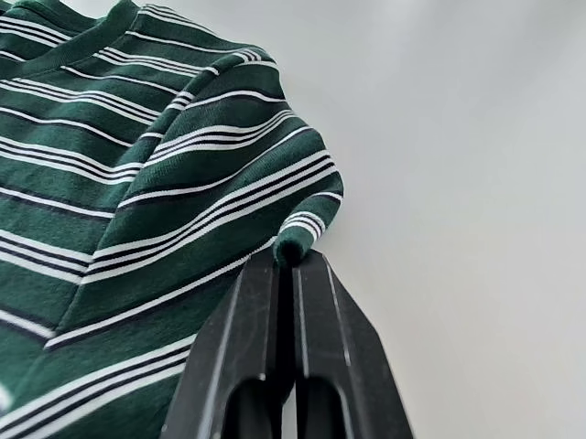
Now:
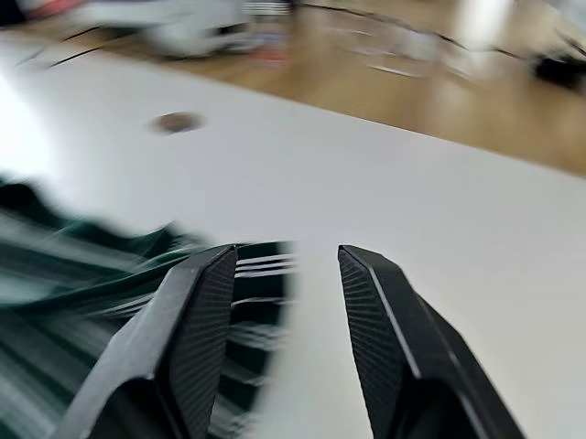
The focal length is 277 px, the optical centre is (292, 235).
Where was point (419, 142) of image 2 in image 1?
out of view
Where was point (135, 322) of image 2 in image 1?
on the gripper
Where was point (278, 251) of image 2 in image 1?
moved
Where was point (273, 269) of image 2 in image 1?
moved
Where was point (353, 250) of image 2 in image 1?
on the gripper
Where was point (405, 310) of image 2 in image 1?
on the gripper
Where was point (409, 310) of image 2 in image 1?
on the gripper
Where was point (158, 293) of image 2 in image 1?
on the gripper
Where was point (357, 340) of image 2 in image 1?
on the gripper
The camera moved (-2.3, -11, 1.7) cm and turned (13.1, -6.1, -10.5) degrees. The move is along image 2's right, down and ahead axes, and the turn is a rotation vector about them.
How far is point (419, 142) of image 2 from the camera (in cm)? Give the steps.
Same point in image 1: out of view, so can't triangulate
Depth by eye ≈ 31.7 cm
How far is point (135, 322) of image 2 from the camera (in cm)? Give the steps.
Same point in image 1: it moves with the camera, so can't triangulate
Depth by eye ≈ 6.2 cm
